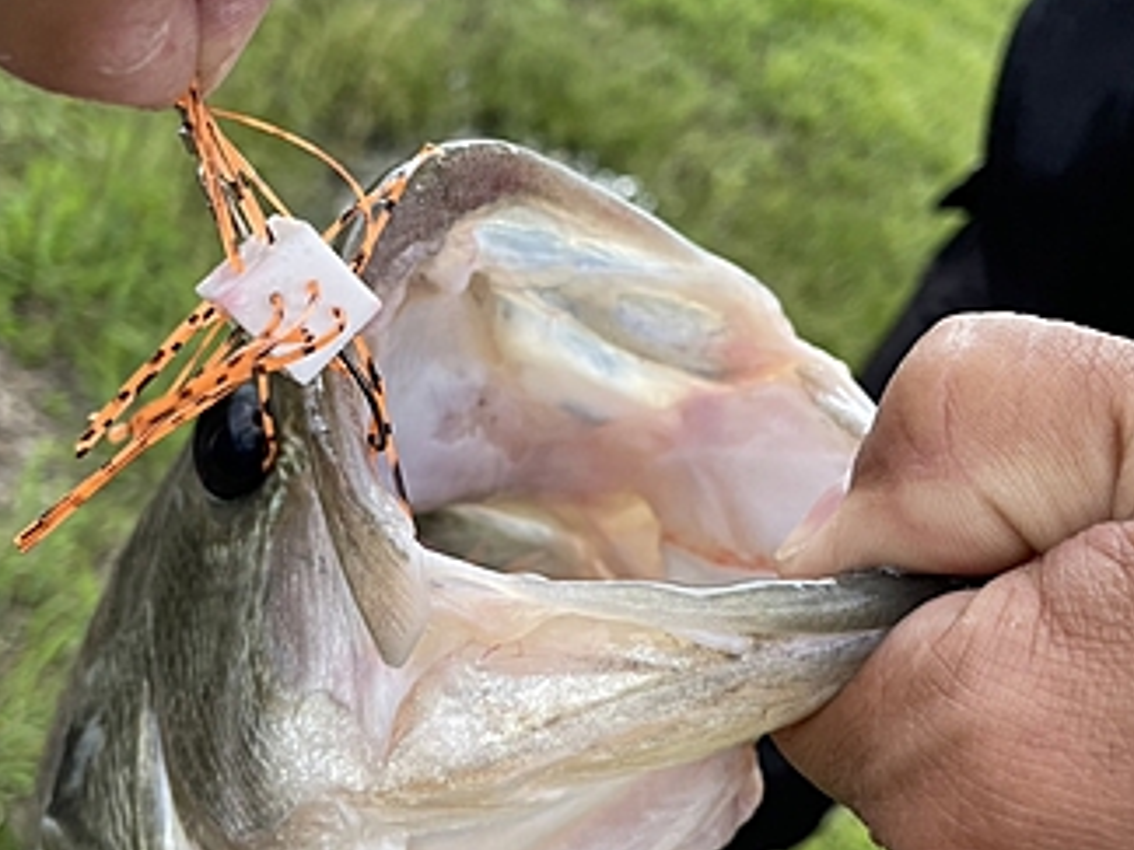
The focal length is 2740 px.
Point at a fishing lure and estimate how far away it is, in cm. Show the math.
Location: (250, 309)
Edge pixels: (26, 550), (425, 148)
Apparent span = √((425 - 26)² + (550 - 148)²) = 566 px
True span ≈ 5.5 cm
Distance from the camera = focal length · true span / apparent span = 2740 · 5.5 / 566 = 26.6 cm
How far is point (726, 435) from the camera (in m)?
0.319
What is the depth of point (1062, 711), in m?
0.249
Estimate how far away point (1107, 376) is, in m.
0.260
